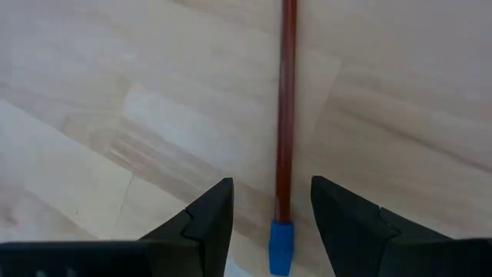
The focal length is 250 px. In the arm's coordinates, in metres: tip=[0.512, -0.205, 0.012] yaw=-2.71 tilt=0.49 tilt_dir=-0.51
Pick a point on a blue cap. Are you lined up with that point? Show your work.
Blue cap: pixel (280, 245)
Where the gripper would land: (276, 181)
Offset right in the image ≈ 0.002 m
Offset up in the image ≈ -0.029 m
Image right, in the arm's axes = (cos(yaw), sin(yaw)) = (cos(-2.71), sin(-2.71)) = (-0.908, -0.418)
Image up, in the arm's axes = (-sin(yaw), cos(yaw)) = (0.418, -0.908)
Move = offset right × image right + offset up × image up = 0.002 × (-0.908, -0.418) + (-0.029) × (0.418, -0.908) = (-0.014, 0.025) m
Goal = tip + move = (0.512, -0.205) + (-0.014, 0.025) = (0.498, -0.180) m
Length of the move = √((-0.014)² + 0.025²) = 0.029 m
Lined up (within 0.02 m)? 0.029 ≥ 0.02, so no
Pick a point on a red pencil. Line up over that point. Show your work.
Red pencil: pixel (287, 115)
Where the gripper would land: (276, 181)
Offset right in the image ≈ 0.005 m
Offset up in the image ≈ 0.032 m
Image right, in the arm's axes = (cos(yaw), sin(yaw)) = (cos(-2.71), sin(-2.71)) = (-0.908, -0.418)
Image up, in the arm's axes = (-sin(yaw), cos(yaw)) = (0.418, -0.908)
Move = offset right × image right + offset up × image up = 0.005 × (-0.908, -0.418) + 0.032 × (0.418, -0.908) = (0.009, -0.031) m
Goal = tip + move = (0.512, -0.205) + (0.009, -0.031) = (0.521, -0.236) m
Length of the move = √(0.009² + (-0.031)²) = 0.032 m
Lined up before the move (within 0.02 m)? 0.032 ≥ 0.02, so no
